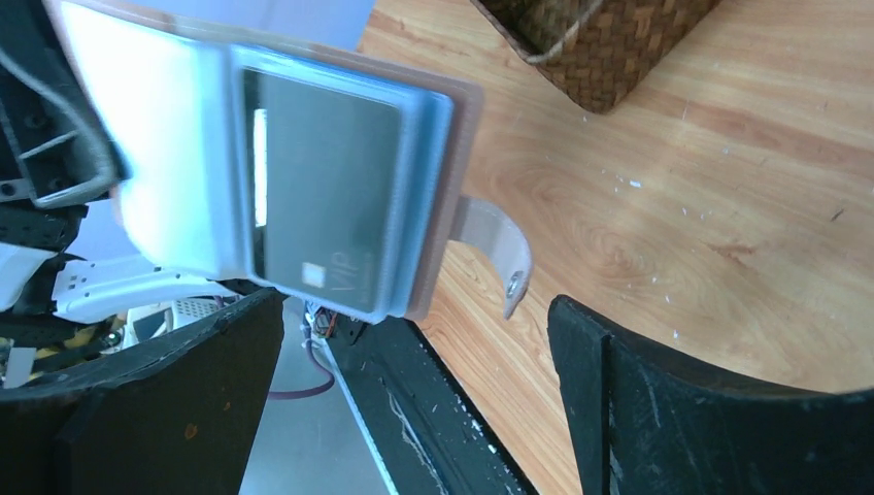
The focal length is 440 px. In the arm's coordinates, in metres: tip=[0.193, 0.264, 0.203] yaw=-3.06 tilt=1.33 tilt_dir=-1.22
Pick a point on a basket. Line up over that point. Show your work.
Basket: pixel (593, 41)
Where the gripper would land: (652, 341)
Gap right in the image ≈ 0.022 m (measured parallel to the ground, though from here the point appears left of the landing spot)
Gap up in the image ≈ 0.170 m
Image right, in the arm's axes = (cos(yaw), sin(yaw)) = (cos(-3.06), sin(-3.06)) = (-0.997, -0.082)
Image up, in the arm's axes = (-sin(yaw), cos(yaw)) = (0.082, -0.997)
Move = gap right × image right + gap up × image up = 0.022 × (-0.997, -0.082) + 0.170 × (0.082, -0.997) = (-0.008, -0.171) m
New position = tip + move = (0.193, 0.264) + (-0.008, -0.171) = (0.185, 0.093) m
Distance to move = √((-0.008)² + (-0.171)²) = 0.171 m
Lined up to begin with (within 0.02 m)? 0.171 ≥ 0.02, so no
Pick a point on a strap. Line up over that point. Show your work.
Strap: pixel (486, 229)
Where the gripper would land: (652, 341)
Gap right in the image ≈ 0.008 m (measured parallel to the ground, though from here the point appears left of the landing spot)
Gap up in the image ≈ 0.029 m
Image right, in the arm's axes = (cos(yaw), sin(yaw)) = (cos(-3.06), sin(-3.06)) = (-0.997, -0.082)
Image up, in the arm's axes = (-sin(yaw), cos(yaw)) = (0.082, -0.997)
Move = gap right × image right + gap up × image up = 0.008 × (-0.997, -0.082) + 0.029 × (0.082, -0.997) = (-0.006, -0.030) m
New position = tip + move = (0.193, 0.264) + (-0.006, -0.030) = (0.187, 0.234) m
Distance to move = √((-0.006)² + (-0.030)²) = 0.031 m
Lined up to begin with (within 0.02 m)? 0.031 ≥ 0.02, so no
